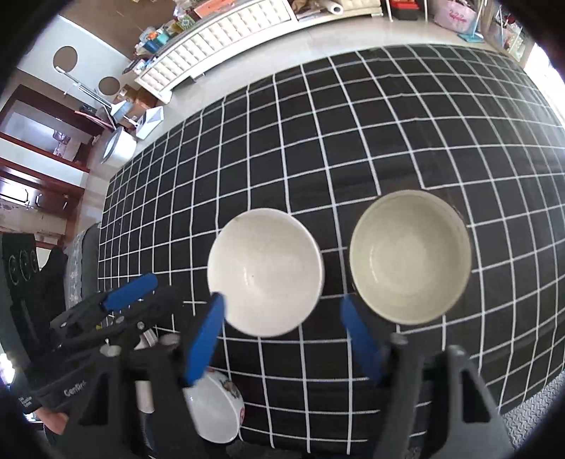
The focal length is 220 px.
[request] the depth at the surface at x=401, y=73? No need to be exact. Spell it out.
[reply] twenty-one centimetres
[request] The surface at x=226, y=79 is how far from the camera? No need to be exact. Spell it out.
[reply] one hundred two centimetres
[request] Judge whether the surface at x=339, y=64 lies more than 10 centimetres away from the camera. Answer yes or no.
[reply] yes
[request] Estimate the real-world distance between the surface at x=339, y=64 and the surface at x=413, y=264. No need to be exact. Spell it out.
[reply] thirty-two centimetres
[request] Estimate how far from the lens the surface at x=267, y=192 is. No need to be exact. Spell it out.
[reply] twenty-six centimetres
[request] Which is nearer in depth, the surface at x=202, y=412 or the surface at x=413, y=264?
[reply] the surface at x=413, y=264
